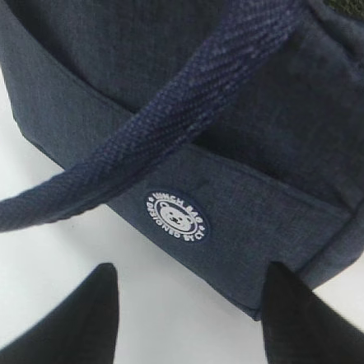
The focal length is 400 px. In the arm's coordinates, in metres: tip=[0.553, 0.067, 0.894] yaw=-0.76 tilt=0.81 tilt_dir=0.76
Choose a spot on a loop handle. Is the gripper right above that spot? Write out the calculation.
Loop handle: pixel (124, 140)
Where the gripper would land: (174, 332)
Offset right in the picture ≈ -0.020 m
Offset up in the picture ≈ 0.032 m
Picture right, in the arm's axes = (cos(yaw), sin(yaw)) = (cos(-0.76), sin(-0.76)) = (0.725, -0.689)
Picture up, in the arm's axes = (-sin(yaw), cos(yaw)) = (0.689, 0.725)
Move = offset right × picture right + offset up × picture up = -0.020 × (0.725, -0.689) + 0.032 × (0.689, 0.725) = (0.008, 0.037) m
Target = tip + move = (0.553, 0.067) + (0.008, 0.037) = (0.561, 0.104) m
Distance to move = √(0.008² + 0.037²) = 0.038 m
Lined up (within 0.02 m)? 0.038 ≥ 0.02, so no
